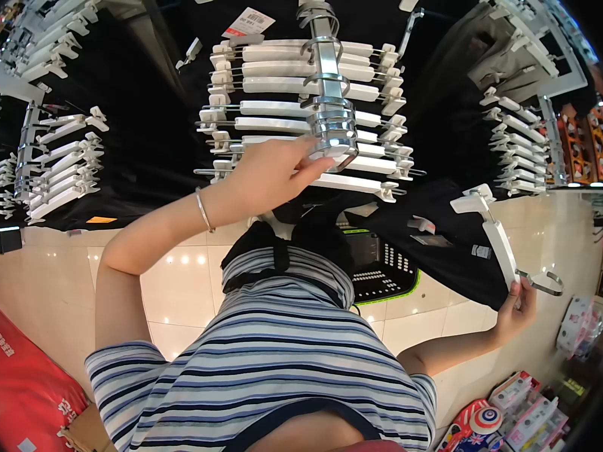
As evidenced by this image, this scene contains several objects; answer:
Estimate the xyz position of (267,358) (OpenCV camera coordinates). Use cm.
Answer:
(-3.0, 12.5, 19.2)

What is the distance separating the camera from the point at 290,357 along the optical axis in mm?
198

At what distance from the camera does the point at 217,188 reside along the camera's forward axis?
0.223 m

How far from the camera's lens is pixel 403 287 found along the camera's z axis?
44.46 inches

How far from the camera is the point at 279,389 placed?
0.167m

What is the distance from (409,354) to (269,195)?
41.3cm

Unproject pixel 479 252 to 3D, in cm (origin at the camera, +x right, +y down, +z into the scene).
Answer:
(29.5, 4.2, 29.9)

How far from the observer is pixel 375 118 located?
0.981 ft

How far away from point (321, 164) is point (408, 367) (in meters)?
0.403

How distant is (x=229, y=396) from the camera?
15.2cm

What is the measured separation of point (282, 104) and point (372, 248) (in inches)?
53.20

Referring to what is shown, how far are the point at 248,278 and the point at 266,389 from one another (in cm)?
29.6

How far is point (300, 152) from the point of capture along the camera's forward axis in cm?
22.1

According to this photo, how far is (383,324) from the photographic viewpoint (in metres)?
1.560

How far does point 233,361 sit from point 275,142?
21.2 centimetres

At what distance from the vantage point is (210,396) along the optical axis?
14.7 cm

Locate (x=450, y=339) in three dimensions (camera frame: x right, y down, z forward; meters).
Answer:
(0.305, 0.227, 0.357)
